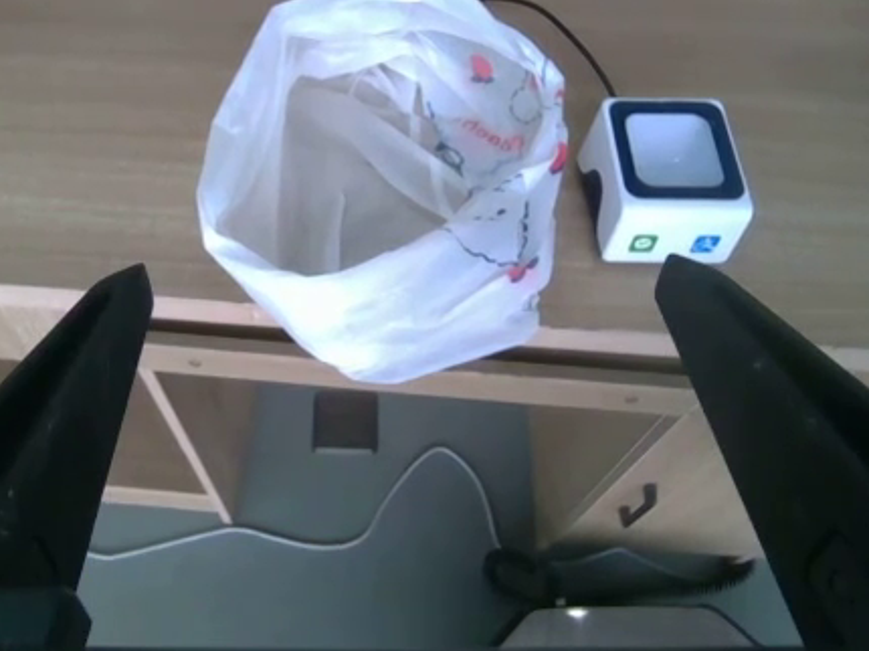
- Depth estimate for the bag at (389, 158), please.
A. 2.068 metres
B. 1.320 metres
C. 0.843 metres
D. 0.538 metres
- D.
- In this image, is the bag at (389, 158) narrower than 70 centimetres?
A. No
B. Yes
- B.
